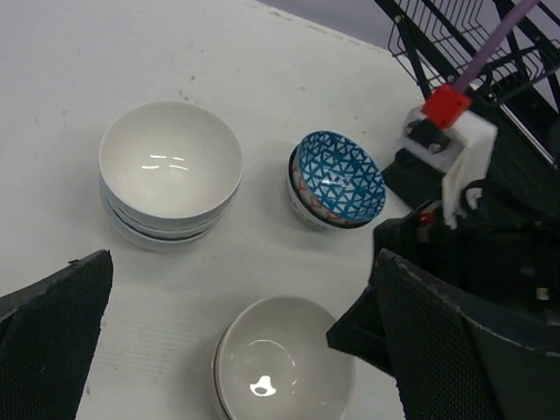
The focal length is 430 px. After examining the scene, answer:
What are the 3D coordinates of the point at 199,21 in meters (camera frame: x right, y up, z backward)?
(-0.114, 0.265, -0.603)

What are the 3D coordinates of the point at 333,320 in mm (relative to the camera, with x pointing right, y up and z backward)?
(45, -93, -365)

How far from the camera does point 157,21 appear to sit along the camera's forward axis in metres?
0.571

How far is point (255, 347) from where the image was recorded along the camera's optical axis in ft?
1.307

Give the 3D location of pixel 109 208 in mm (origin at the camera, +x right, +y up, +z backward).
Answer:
(-144, 1, -360)

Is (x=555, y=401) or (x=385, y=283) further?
(x=385, y=283)

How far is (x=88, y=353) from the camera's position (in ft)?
0.404

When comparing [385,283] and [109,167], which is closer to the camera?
[385,283]

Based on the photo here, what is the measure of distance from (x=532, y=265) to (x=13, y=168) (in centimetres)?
43.6

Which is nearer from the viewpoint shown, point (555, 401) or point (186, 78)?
point (555, 401)

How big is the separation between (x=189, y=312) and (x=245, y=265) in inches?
3.14

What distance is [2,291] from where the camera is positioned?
357mm

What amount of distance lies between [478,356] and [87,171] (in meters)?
0.429

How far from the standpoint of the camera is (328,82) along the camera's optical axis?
2.146 ft

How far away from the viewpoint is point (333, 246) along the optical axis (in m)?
0.520

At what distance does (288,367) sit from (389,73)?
0.526 meters

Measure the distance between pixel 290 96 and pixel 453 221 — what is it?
0.404 metres

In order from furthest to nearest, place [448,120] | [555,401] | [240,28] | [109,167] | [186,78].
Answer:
[240,28] > [186,78] > [109,167] > [448,120] > [555,401]

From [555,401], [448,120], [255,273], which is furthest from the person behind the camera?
[255,273]

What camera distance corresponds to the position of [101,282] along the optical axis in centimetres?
13.1

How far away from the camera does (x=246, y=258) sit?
46.6 centimetres

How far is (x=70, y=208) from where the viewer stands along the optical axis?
41.3 centimetres

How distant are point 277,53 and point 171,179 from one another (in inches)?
13.22
